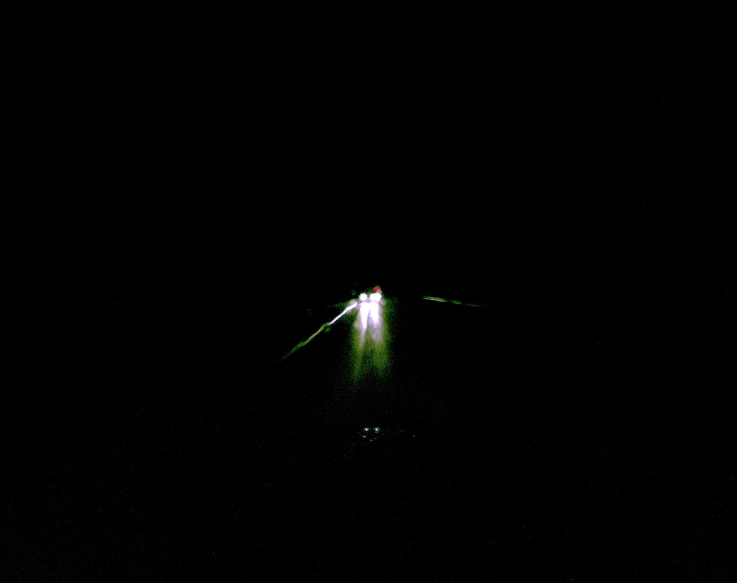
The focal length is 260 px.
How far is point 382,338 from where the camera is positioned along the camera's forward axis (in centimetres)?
946

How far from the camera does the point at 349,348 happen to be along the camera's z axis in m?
7.78

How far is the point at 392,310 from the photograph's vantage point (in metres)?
20.7

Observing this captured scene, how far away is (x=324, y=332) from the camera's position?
11.5 m

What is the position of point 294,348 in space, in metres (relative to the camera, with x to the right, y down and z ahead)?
(-2.15, 1.54, 7.42)

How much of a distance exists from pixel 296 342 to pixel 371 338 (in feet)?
9.25

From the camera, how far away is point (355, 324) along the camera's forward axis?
13.8m

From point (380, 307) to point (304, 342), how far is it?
17305 millimetres

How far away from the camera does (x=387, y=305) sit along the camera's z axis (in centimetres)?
2841

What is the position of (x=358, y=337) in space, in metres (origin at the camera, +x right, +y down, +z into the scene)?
(-0.42, 1.59, 9.50)

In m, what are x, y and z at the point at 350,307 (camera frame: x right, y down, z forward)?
(-1.99, 1.33, 26.74)

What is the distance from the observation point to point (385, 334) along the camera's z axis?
1020cm

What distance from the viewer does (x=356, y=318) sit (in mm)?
16382

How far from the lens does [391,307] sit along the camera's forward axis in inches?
943
